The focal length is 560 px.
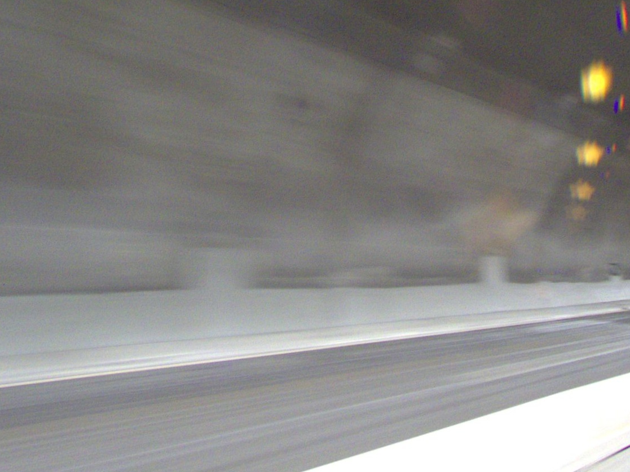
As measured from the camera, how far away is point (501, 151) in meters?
16.1

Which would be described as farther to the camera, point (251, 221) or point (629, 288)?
point (629, 288)

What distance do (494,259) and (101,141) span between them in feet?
40.9

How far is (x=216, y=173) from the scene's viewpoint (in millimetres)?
10638

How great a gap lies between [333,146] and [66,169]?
220 inches

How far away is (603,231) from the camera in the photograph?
2279 centimetres

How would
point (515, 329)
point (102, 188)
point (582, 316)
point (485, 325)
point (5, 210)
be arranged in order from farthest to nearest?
1. point (582, 316)
2. point (485, 325)
3. point (515, 329)
4. point (102, 188)
5. point (5, 210)

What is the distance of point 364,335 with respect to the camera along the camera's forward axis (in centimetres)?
1123

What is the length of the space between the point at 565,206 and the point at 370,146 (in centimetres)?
1042

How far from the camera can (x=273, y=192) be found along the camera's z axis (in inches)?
459

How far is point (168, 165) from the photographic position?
10000 mm

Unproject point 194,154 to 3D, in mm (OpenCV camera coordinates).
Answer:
(-2195, -1437, 10257)

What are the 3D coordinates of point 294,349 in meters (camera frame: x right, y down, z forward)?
(-0.37, 1.94, 9.85)

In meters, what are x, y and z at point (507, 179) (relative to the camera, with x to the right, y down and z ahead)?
(5.77, -1.63, 16.99)

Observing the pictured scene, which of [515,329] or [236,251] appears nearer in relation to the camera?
[236,251]

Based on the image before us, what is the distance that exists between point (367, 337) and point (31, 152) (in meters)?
6.82

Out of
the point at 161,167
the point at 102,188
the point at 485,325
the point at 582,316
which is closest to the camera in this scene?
the point at 102,188

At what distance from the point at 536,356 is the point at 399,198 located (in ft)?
19.5

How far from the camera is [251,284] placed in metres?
11.3

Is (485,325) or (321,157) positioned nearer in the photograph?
(321,157)

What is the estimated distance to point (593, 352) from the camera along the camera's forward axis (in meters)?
9.75

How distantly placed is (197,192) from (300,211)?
103 inches

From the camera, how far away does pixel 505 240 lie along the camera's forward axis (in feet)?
58.7
